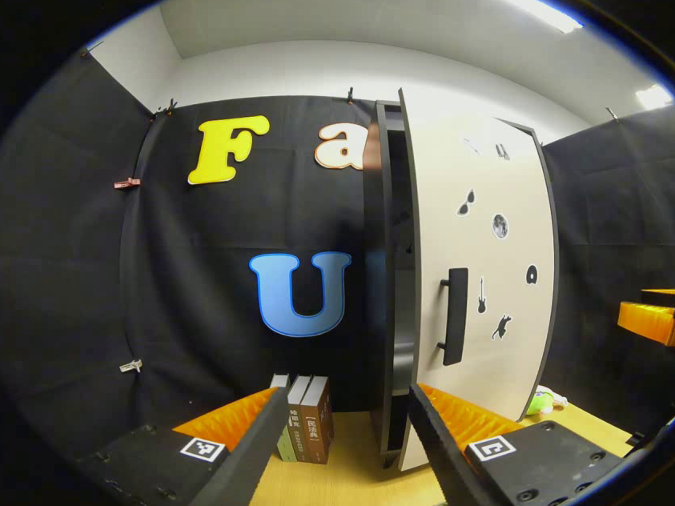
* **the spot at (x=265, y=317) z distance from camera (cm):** 77.9
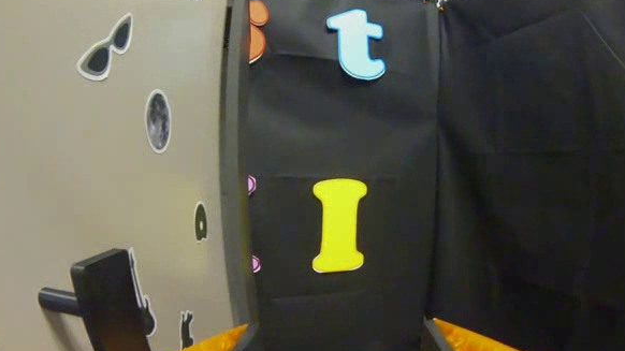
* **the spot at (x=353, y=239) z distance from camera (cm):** 100.1
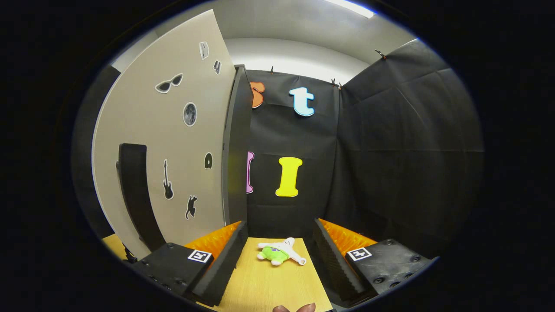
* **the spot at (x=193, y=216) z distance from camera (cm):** 20.7
